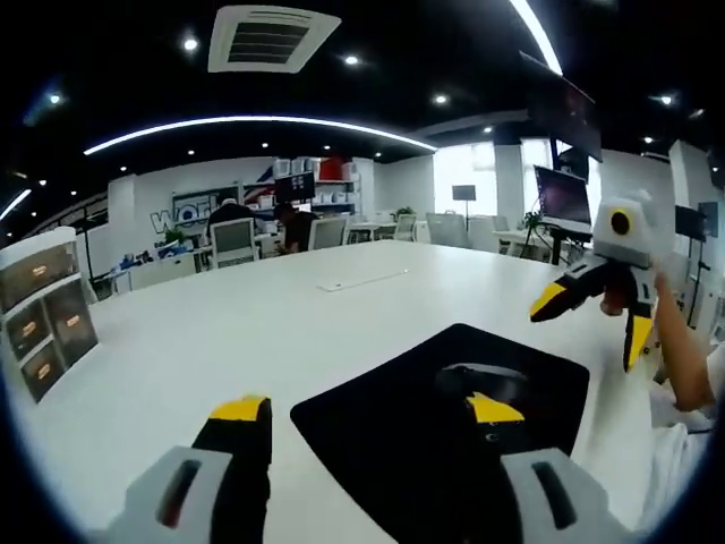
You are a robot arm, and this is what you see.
which of point [466, 409] and the white counter at [261, 329] does the camera see from farther away

The white counter at [261, 329] is more distant.

Give the depth of point [493, 128] relative to the camera. Give it in centimetres.

Looks like 363.9 cm.

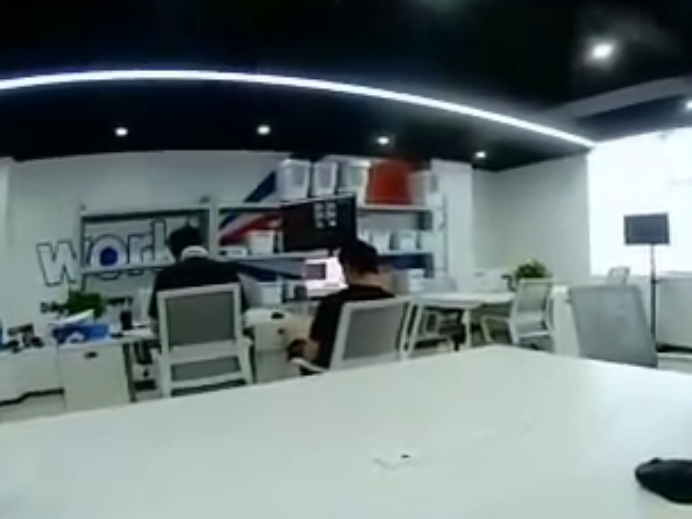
which of point [160, 48] and the small black mouse at [677, 476] does the camera see from farther away

Point [160, 48] is more distant.

Give the depth of the white desk at [201, 506] relative to the camera. Give it in centimetres.

Looks like 49.7 cm.

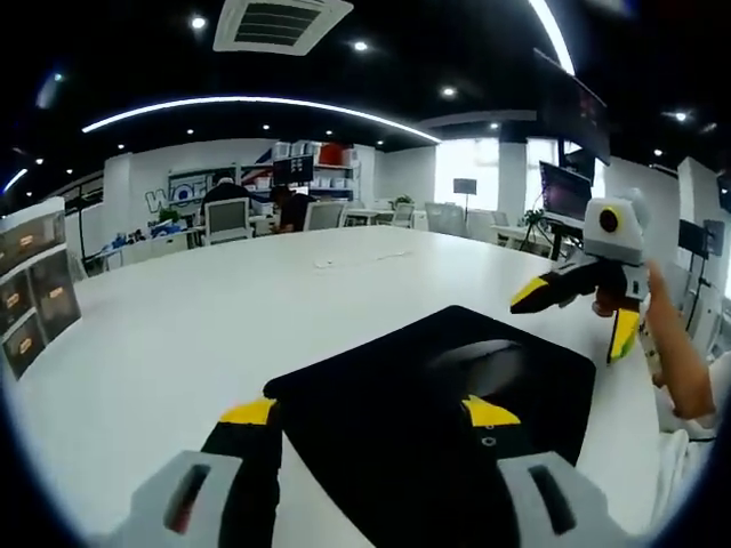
which of point [187, 145] and the white desk at [171, 319] does the camera see from farther away

Point [187, 145] is more distant.

Give the depth of point [376, 113] relative to the camera. Give it in centimetres.

Looks like 396.4 cm.

